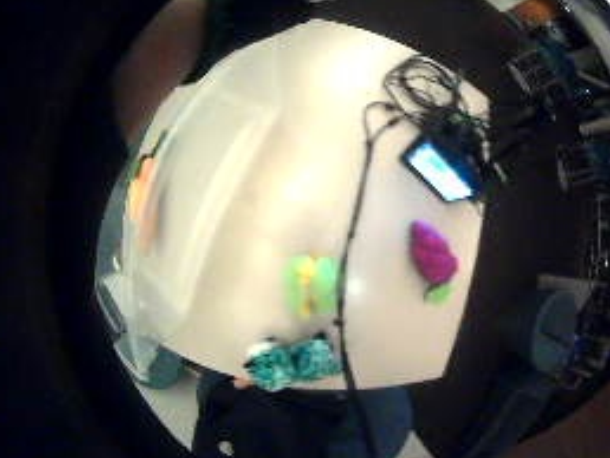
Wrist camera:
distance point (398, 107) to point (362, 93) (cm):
7.3
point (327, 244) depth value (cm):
29.2
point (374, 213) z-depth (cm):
29.5
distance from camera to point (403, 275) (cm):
29.2
